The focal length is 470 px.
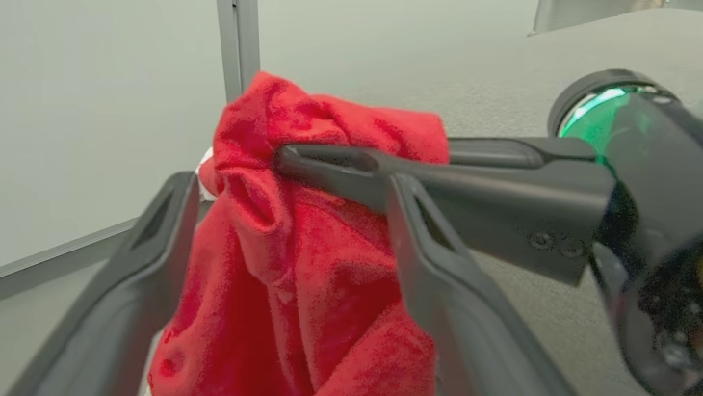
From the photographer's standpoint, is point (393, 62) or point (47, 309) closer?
point (47, 309)

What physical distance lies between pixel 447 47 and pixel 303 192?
46.88 inches

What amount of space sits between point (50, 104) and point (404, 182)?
2.387 feet

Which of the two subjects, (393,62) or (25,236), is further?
(393,62)

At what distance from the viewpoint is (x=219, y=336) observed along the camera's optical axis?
0.126 meters

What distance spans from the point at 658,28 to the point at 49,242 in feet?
3.859

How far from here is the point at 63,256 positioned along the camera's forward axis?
2.611 feet

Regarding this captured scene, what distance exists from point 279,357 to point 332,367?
0.017 m

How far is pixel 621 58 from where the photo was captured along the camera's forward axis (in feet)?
2.554

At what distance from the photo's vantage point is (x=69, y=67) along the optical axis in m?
0.644

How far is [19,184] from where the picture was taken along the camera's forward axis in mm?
666

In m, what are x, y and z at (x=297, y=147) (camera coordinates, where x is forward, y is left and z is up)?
(0.126, 0.014, 0.014)

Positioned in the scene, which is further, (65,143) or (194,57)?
(194,57)

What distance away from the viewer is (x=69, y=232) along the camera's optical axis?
2.489 feet

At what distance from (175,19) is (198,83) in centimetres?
12.0

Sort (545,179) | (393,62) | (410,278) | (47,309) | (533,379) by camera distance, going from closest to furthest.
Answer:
(533,379)
(410,278)
(545,179)
(47,309)
(393,62)

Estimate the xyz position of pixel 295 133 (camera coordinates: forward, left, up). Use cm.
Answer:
(12.7, 1.5, 1.8)

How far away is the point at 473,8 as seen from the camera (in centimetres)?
122.8

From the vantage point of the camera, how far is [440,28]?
3.867ft

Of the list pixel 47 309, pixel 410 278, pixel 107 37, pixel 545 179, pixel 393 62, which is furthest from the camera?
pixel 393 62

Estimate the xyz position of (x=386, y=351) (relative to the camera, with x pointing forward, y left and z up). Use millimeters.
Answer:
(120, -8, -37)

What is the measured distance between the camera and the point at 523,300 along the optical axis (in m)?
0.468

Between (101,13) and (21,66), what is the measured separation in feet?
0.457
